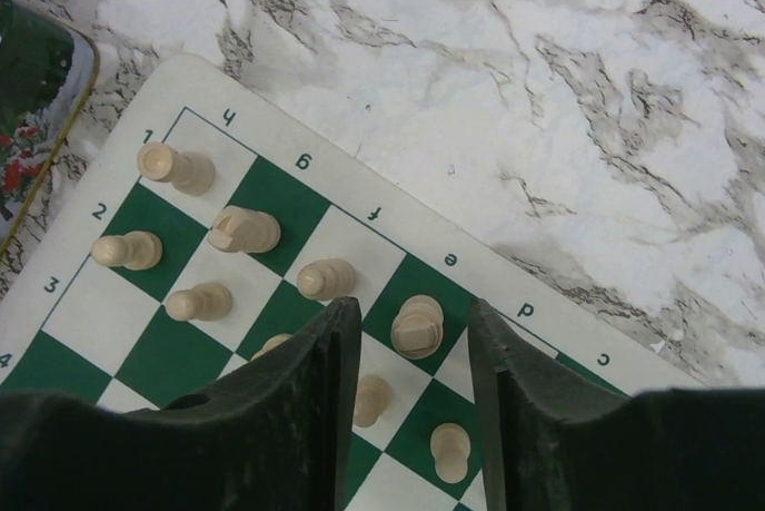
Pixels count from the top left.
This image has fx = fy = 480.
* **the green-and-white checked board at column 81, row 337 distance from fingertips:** 15.1 centimetres
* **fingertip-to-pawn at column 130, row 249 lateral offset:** left: 11.0 centimetres
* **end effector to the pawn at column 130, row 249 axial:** 3.6 centimetres
